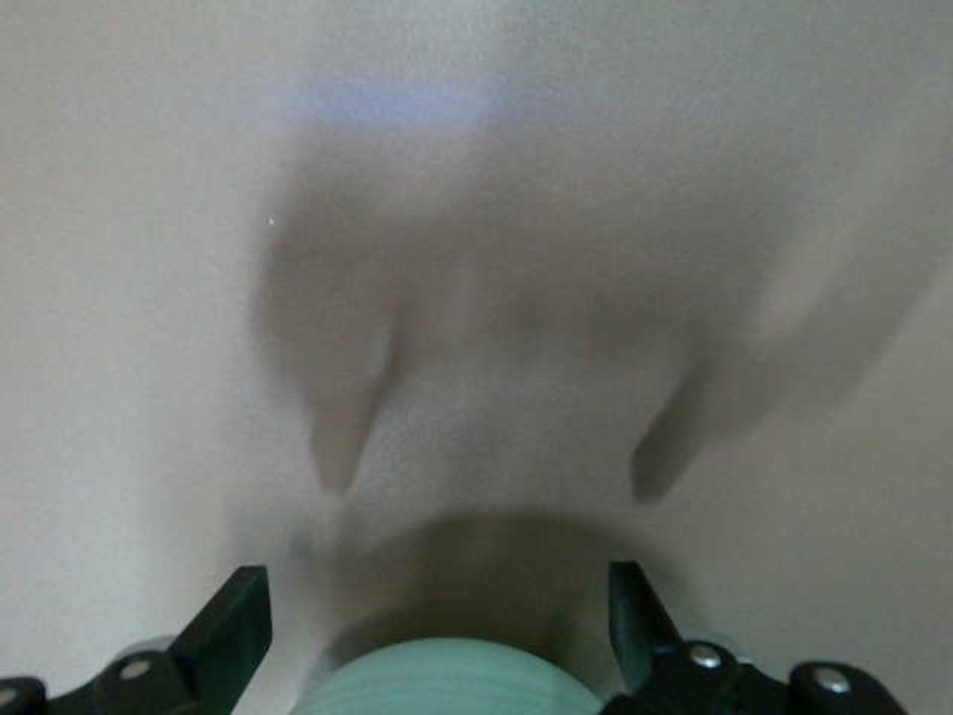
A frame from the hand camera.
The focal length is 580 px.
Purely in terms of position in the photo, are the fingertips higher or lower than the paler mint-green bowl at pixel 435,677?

higher

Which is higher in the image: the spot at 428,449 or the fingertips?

the spot at 428,449

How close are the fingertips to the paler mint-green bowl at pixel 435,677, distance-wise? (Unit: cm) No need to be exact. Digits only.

3

